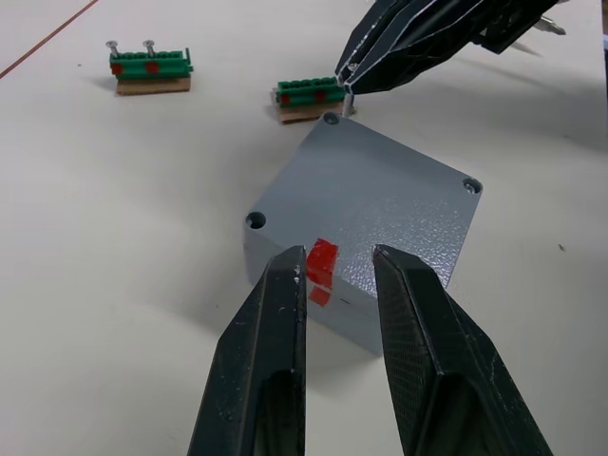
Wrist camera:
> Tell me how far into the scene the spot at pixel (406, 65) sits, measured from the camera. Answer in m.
0.141 metres
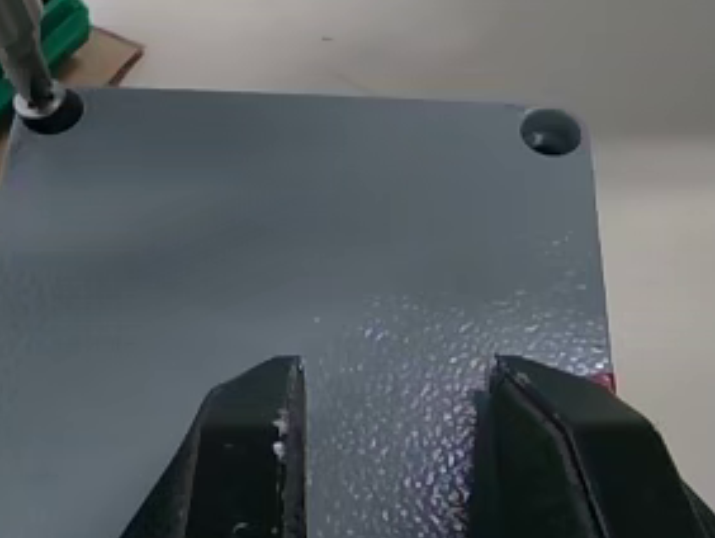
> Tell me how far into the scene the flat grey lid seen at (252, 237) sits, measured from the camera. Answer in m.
0.111 metres
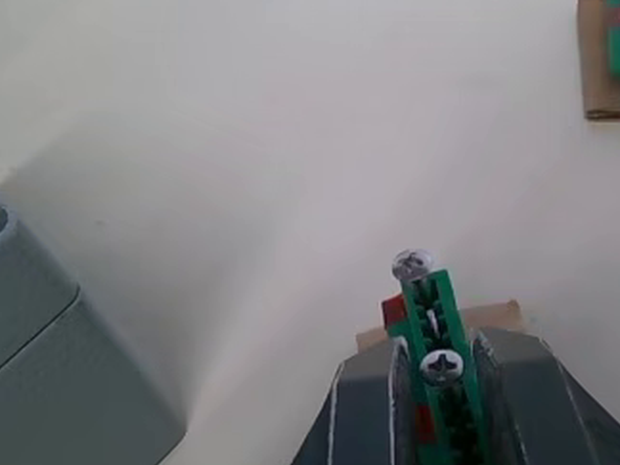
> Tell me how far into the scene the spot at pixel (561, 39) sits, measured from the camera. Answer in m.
0.188 metres
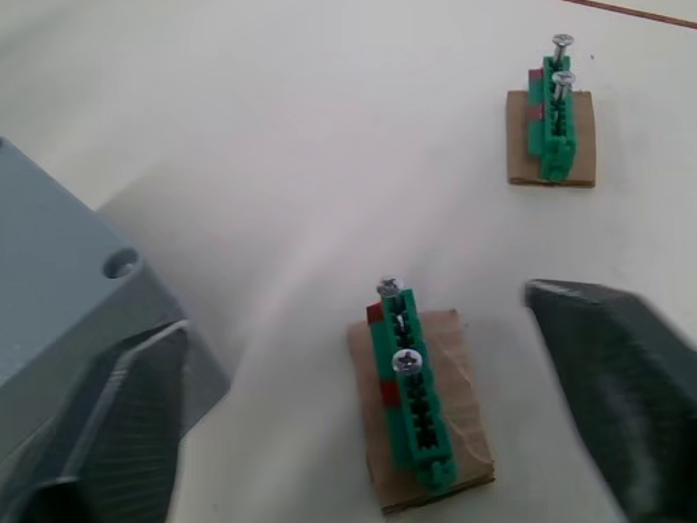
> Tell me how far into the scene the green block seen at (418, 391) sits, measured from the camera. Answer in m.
0.120 metres
